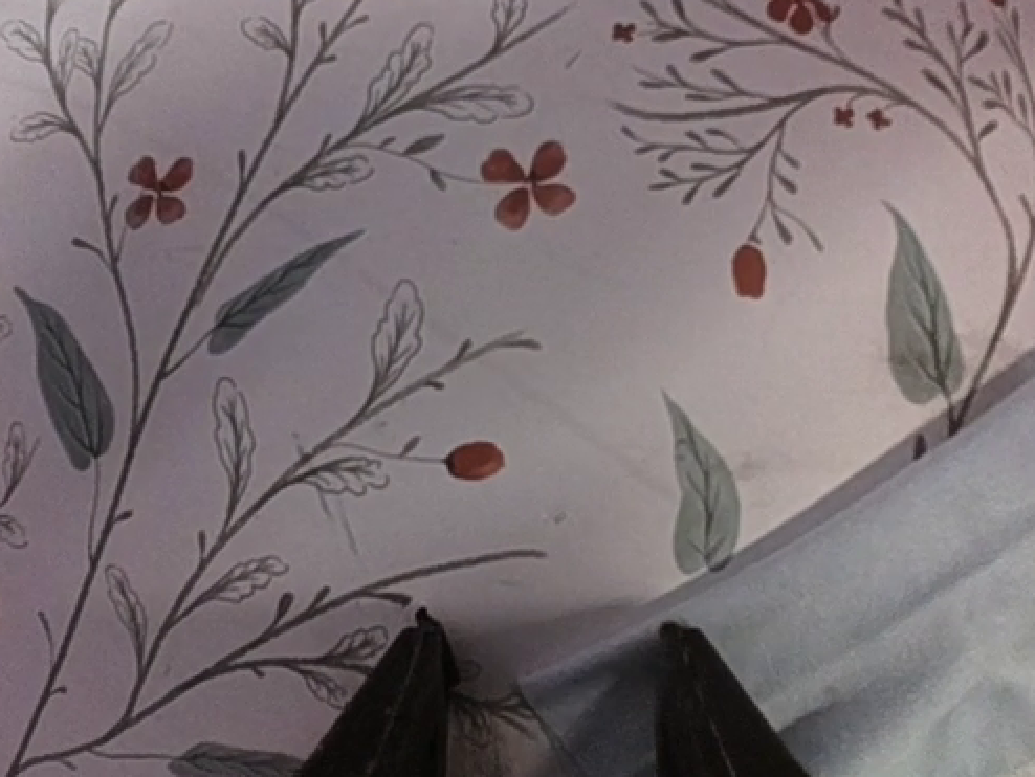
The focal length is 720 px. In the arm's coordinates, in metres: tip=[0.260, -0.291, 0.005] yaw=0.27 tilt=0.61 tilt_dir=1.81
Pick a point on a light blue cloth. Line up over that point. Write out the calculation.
Light blue cloth: pixel (920, 637)
Going straight down, the gripper lands at: (550, 653)
Offset right in the picture ≈ 0.058 m
Offset up in the picture ≈ -0.001 m
Picture right, in the arm's axes = (cos(yaw), sin(yaw)) = (cos(0.27), sin(0.27)) = (0.964, 0.267)
Picture up, in the arm's axes = (-sin(yaw), cos(yaw)) = (-0.267, 0.964)
Move = offset right × picture right + offset up × picture up = 0.058 × (0.964, 0.267) + (-0.001) × (-0.267, 0.964) = (0.056, 0.015) m
Goal = tip + move = (0.260, -0.291) + (0.056, 0.015) = (0.316, -0.276) m
Distance to move = √(0.056² + 0.015²) = 0.058 m
Lined up already (within 0.02 m)? 0.058 ≥ 0.02, so no
